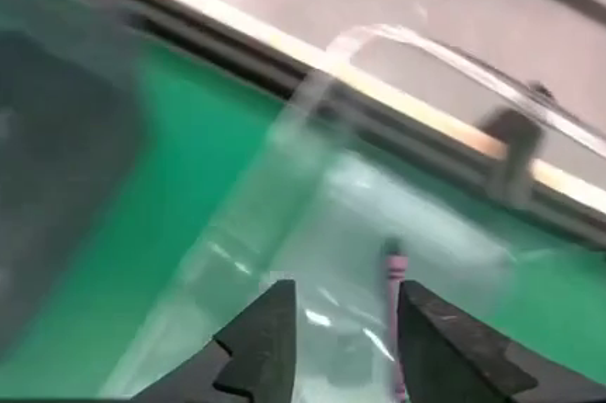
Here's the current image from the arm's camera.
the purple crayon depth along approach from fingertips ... 5.9 inches.
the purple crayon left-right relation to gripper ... Right.
